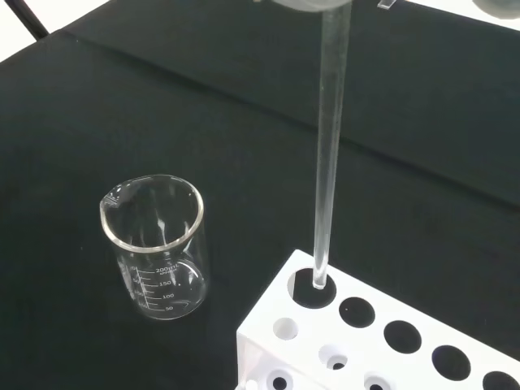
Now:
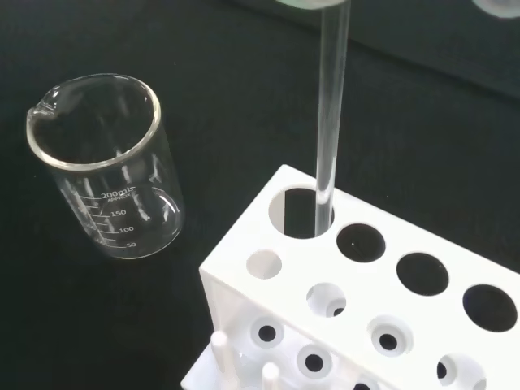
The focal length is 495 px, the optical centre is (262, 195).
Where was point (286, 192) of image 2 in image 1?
[297, 271]
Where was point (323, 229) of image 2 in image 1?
[328, 301]
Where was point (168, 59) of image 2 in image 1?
[191, 147]
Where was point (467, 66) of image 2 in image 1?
[437, 159]
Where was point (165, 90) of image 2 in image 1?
[189, 174]
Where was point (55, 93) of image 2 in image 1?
[118, 189]
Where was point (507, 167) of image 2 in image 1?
[470, 246]
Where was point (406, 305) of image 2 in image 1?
[391, 361]
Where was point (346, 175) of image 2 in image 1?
[341, 250]
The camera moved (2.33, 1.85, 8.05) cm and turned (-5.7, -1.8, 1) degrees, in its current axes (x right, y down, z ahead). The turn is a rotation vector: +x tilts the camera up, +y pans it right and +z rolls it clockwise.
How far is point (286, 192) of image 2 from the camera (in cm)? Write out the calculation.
Match in image 1: (297, 271)
Lens distortion: small
With the camera's turn undone = (297, 271) rotated by (5.7, 1.8, -1) degrees = (313, 221)
Shift in y = 221 - 192 = 29 px
Pixels from centre = 221 - 195 = 26 px
Depth = (focal length * move down - pixels from centre * move ahead) / shift = (495 * 1.85 - 26 * 8.05) / 29 = (915.75 - 209.3) / 29 = 706.45 / 29 = 24.4 cm
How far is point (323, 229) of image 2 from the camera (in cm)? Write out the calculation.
Match in image 1: (328, 301)
Lens distortion: small
With the camera's turn undone = (328, 301) rotated by (5.7, 1.8, -1) degrees = (344, 249)
Shift in x = 344 - 323 = 21 px
Pixels from centre = 344 - 262 = 82 px
Depth = (focal length * move right - pixels from centre * move ahead) / shift = (495 * 2.33 - 82 * 8.05) / 21 = (1153.35 - 660.1) / 21 = 493.25 / 21 = 23.5 cm
